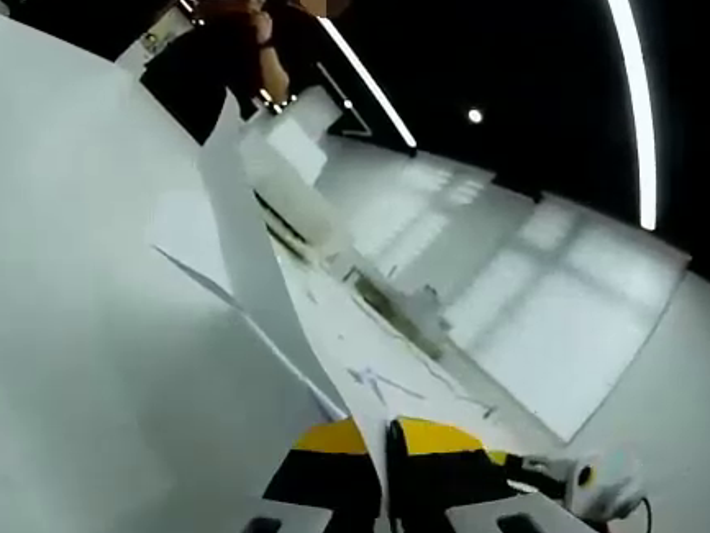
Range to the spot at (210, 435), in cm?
I'd say 12.4 cm.
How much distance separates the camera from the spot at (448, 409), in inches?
28.4 in, roughly.
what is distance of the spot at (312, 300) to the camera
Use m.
Approximately 0.544 m.
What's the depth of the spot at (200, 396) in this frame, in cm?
Looks like 14.1 cm.
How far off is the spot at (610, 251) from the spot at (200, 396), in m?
Around 3.161 m.
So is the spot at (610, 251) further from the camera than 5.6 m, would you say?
no
